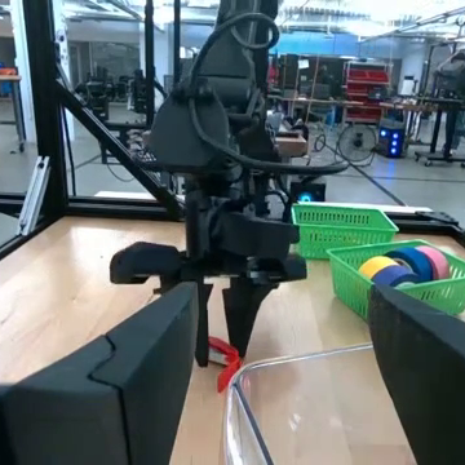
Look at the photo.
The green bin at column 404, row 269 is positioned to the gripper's right.
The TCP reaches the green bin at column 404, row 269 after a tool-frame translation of 6.4 inches right, 5.6 inches down and 12.6 inches forward.
